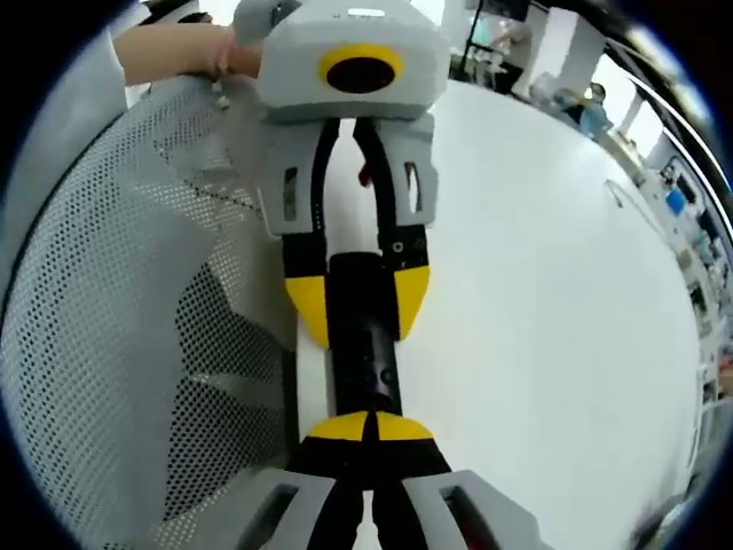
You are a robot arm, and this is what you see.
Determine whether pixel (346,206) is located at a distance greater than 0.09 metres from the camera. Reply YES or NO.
YES
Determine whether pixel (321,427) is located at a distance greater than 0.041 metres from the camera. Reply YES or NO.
YES
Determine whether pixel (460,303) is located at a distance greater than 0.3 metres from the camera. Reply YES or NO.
NO
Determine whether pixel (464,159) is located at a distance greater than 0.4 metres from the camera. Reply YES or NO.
NO
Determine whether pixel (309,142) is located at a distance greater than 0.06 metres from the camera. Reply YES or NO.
YES
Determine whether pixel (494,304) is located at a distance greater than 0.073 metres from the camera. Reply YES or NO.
YES
